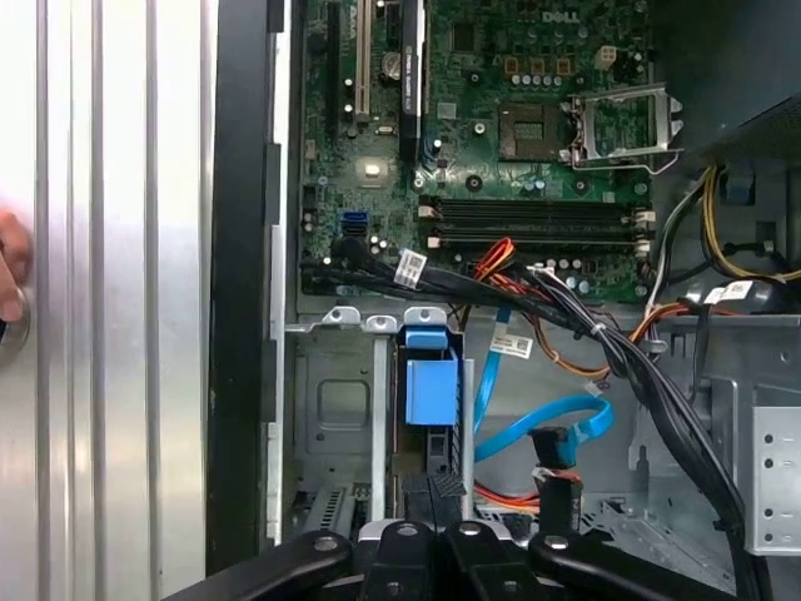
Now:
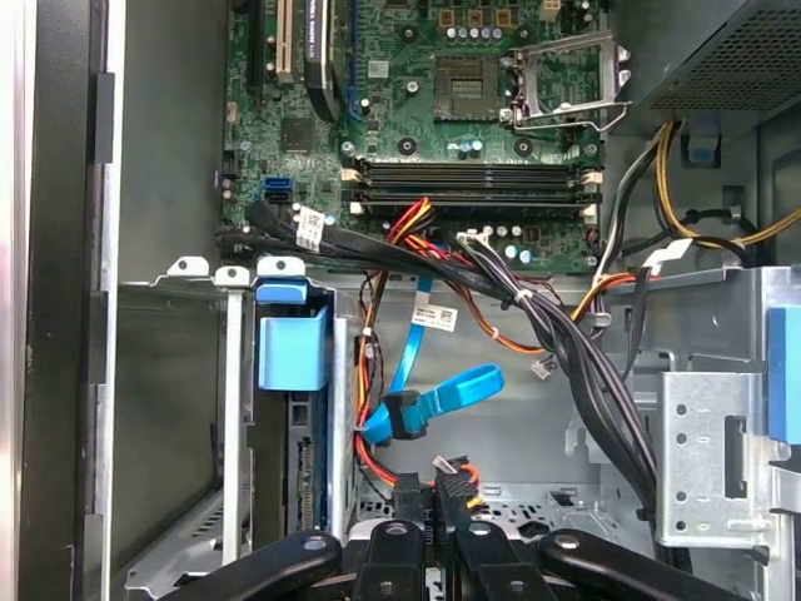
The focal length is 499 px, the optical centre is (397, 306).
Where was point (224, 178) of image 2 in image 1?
[306, 212]
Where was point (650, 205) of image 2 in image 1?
[692, 239]
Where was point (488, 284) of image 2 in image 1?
[564, 317]
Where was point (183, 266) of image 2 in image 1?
[336, 315]
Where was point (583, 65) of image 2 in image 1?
[634, 111]
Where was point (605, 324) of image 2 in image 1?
[660, 351]
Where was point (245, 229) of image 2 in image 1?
[326, 261]
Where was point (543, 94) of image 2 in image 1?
[598, 137]
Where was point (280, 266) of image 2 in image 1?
[424, 315]
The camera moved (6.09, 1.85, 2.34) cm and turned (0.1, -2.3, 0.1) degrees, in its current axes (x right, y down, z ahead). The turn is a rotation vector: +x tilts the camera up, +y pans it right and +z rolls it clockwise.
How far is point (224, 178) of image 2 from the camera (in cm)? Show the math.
Same point in image 1: (306, 212)
Lens distortion: small
Corrected for the turn = (306, 212) rotated by (-0.1, 2.3, -0.1) degrees = (326, 214)
Shift in x = 326 - 224 = 102 px
Pixels from centre = 326 - 397 = -71 px
Depth = (focal length * move right - pixels from centre * move ahead) / shift = (499 * 6.09 - (-71) * 2.34) / 102 = (3038.91 - (-166.14)) / 102 = 3205.05 / 102 = 31.4 cm
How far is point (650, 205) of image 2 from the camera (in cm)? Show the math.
Same point in image 1: (692, 239)
Lens distortion: small
Corrected for the turn = (692, 239) rotated by (-0.1, 2.3, -0.1) degrees = (720, 238)
Shift in x = 720 - 650 = 70 px
Pixels from centre = 720 - 397 = 323 px
Depth = (focal length * move right - pixels from centre * move ahead) / shift = (499 * 6.09 - 323 * 2.34) / 70 = (3038.91 - 755.82) / 70 = 2283.09 / 70 = 32.6 cm
